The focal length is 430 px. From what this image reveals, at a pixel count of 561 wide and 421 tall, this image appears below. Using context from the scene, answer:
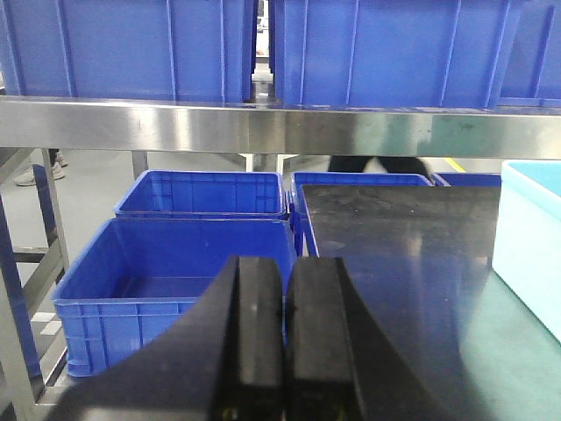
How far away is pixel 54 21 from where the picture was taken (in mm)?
547

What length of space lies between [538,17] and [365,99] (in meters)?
0.328

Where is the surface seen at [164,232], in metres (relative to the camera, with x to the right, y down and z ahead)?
(-0.236, 0.093, 0.959)

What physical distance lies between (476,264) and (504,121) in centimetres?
24.4

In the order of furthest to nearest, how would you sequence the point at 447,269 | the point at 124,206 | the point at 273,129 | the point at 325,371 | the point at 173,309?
the point at 124,206
the point at 173,309
the point at 273,129
the point at 447,269
the point at 325,371

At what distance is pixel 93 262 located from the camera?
33.43 inches

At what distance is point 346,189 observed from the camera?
1.948 feet

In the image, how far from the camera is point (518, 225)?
35.7cm

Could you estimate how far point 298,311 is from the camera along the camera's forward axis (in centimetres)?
9.4

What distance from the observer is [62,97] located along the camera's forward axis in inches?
22.48

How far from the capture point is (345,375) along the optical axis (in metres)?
0.075

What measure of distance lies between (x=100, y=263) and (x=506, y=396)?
775 millimetres

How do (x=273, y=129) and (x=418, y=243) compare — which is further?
(x=273, y=129)

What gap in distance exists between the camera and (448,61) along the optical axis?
60.1cm

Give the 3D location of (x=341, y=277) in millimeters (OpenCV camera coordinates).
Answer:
(18, 22, 108)

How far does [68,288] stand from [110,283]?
5.78 inches

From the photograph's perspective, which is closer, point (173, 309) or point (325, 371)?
point (325, 371)

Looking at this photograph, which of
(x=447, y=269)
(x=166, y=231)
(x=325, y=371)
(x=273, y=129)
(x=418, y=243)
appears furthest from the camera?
(x=166, y=231)

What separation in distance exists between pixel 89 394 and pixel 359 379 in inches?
1.63

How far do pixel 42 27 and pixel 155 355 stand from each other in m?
0.595

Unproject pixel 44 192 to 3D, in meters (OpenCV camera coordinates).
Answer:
(-0.629, 0.004, 1.211)

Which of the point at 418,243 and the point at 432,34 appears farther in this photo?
the point at 432,34

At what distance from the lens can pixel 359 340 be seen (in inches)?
3.31
